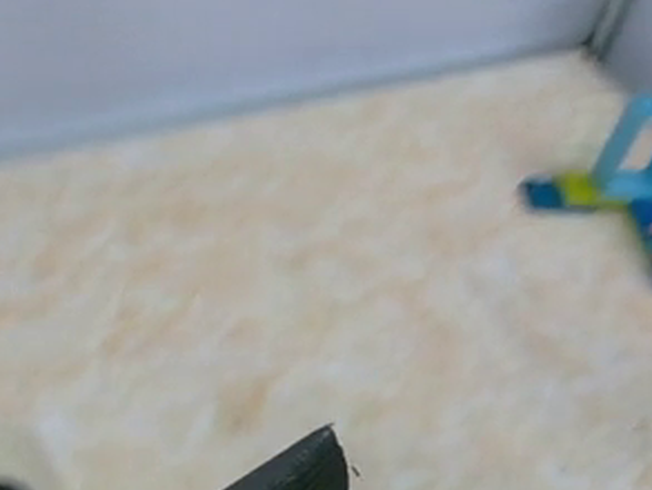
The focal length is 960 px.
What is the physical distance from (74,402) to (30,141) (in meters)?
0.23

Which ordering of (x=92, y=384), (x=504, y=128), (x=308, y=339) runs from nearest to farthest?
1. (x=92, y=384)
2. (x=308, y=339)
3. (x=504, y=128)

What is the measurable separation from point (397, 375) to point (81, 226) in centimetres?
24.2

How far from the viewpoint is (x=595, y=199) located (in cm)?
85.0

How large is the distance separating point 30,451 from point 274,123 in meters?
0.35

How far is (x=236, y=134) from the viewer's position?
0.83m

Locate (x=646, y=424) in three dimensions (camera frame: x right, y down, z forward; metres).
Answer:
(0.241, 0.136, 0.697)

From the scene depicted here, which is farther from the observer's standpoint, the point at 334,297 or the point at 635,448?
the point at 334,297

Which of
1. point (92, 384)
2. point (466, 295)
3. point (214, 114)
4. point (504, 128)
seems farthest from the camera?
point (504, 128)

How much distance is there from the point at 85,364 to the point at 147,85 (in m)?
0.25

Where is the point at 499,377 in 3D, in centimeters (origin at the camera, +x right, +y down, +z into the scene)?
(12.8, 9.8, 70.7)

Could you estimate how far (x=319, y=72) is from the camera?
34.94 inches

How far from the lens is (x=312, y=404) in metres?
0.66

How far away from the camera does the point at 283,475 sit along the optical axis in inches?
4.88

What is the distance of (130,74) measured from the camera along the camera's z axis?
791mm

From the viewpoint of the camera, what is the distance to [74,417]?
0.63m

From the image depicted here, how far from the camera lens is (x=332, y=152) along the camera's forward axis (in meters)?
0.84

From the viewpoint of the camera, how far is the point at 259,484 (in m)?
0.12

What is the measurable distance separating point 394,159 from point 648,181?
0.23 m

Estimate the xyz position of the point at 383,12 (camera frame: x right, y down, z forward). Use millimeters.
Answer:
(54, -204, 882)

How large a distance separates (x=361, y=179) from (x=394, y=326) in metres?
0.16

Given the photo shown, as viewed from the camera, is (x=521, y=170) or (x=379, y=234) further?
(x=521, y=170)
